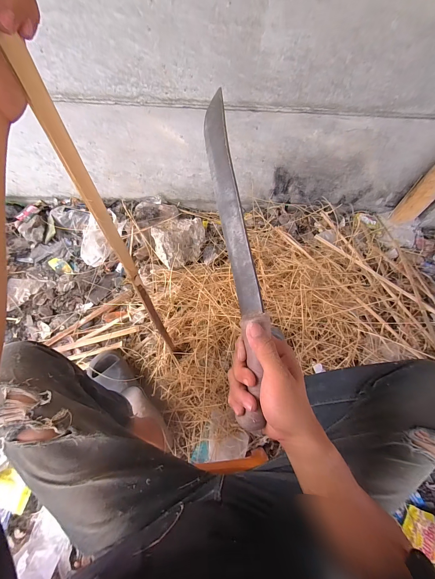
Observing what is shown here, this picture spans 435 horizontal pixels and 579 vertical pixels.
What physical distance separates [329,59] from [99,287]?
103.6cm

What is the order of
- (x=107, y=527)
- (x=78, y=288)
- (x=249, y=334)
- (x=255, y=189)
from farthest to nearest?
(x=255, y=189) > (x=78, y=288) > (x=107, y=527) > (x=249, y=334)

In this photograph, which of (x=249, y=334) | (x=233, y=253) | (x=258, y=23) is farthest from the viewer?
(x=258, y=23)

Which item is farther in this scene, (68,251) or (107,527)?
(68,251)

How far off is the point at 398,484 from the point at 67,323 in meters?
0.966

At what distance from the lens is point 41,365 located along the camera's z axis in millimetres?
408

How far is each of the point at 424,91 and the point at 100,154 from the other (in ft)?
3.626

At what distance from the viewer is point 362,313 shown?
0.923 meters

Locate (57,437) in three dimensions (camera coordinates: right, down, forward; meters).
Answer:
(-0.243, 0.226, 0.374)

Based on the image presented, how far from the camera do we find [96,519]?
379 mm

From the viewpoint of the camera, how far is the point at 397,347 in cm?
86.5

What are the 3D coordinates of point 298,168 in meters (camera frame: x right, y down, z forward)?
(0.327, -0.492, 1.001)

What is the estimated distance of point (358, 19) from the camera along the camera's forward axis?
0.624 meters

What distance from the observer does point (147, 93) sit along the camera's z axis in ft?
2.506

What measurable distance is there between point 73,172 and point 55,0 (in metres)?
0.706

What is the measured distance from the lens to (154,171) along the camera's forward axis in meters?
1.002

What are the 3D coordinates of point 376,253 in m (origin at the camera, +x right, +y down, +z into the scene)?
(0.678, -0.155, 1.052)

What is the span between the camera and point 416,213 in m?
1.075

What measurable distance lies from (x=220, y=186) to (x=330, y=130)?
80.8 cm

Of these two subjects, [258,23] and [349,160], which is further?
[349,160]

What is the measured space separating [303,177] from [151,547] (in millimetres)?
1177

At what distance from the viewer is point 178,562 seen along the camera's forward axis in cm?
31.7

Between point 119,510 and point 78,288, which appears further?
point 78,288
